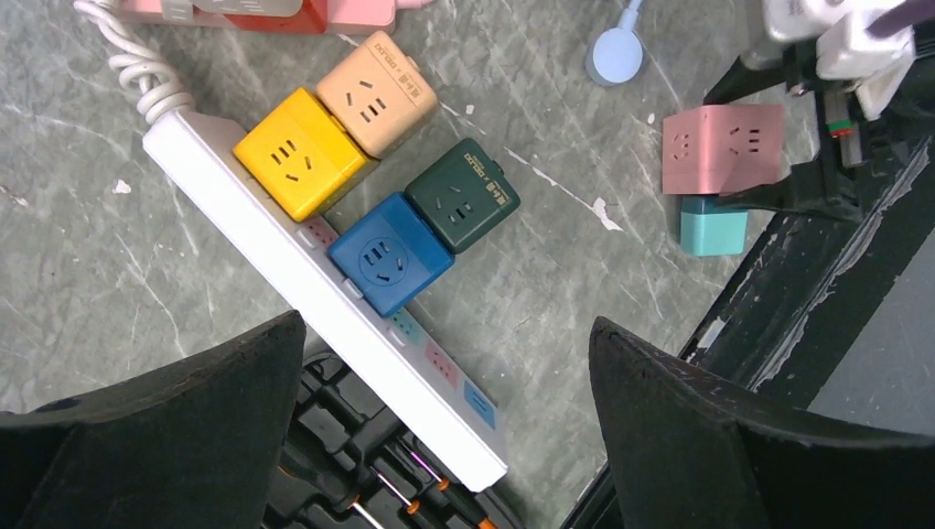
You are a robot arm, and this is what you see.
If the image is cropped to the columns between its left edge and the yellow cube at x=303, y=159's center, is the teal plug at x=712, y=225's center inside the crop? Format: JSON
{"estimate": "no"}
If this photo were rotated a quarter turn anticlockwise, which part would the teal plug end up in, bottom or top? Format: JSON
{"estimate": "top"}
